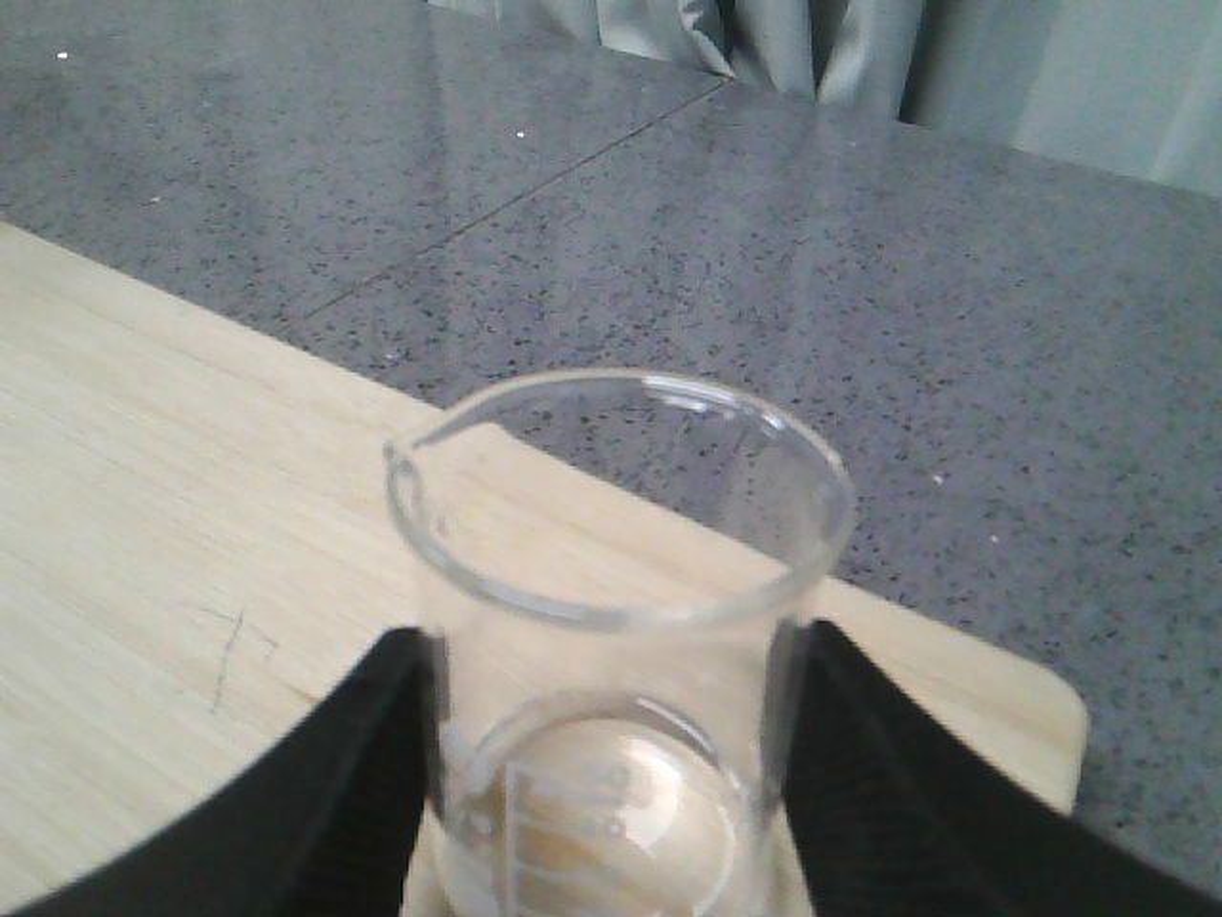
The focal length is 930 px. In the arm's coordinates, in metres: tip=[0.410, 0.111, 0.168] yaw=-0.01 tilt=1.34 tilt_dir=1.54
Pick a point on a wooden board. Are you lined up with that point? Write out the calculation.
Wooden board: at (205, 562)
Where the gripper would land if it went straight down: (607, 909)
Offset right in the picture ~ -0.073 m
Offset up in the picture ~ 0.050 m
Picture right, in the arm's axes = (cos(yaw), sin(yaw)) = (cos(-0.01), sin(-0.01)) = (1.000, -0.010)
Picture up, in the arm's axes = (-sin(yaw), cos(yaw)) = (0.010, 1.000)
Move = offset right * picture right + offset up * picture up = -0.073 * (1.000, -0.010) + 0.050 * (0.010, 1.000) = (-0.072, 0.051) m
Target = tip + move = (0.410, 0.111) + (-0.072, 0.051) = (0.338, 0.162) m
Distance to move = sqrt((-0.072)**2 + 0.051**2) = 0.088 m
Lined up (within 0.02 m)? 0.088 >= 0.02, so no
